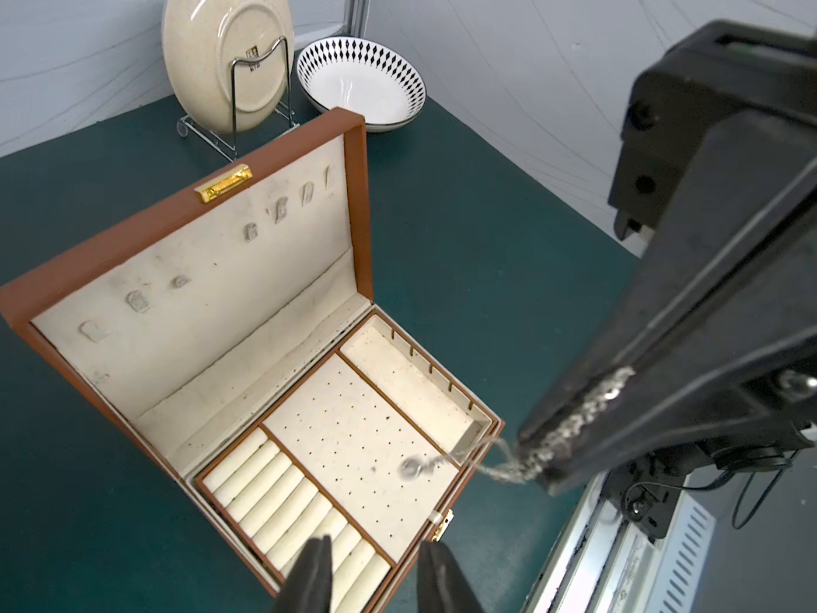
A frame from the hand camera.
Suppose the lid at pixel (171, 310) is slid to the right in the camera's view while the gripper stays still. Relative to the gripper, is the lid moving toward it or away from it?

toward it

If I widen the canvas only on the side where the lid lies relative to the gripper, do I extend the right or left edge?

left

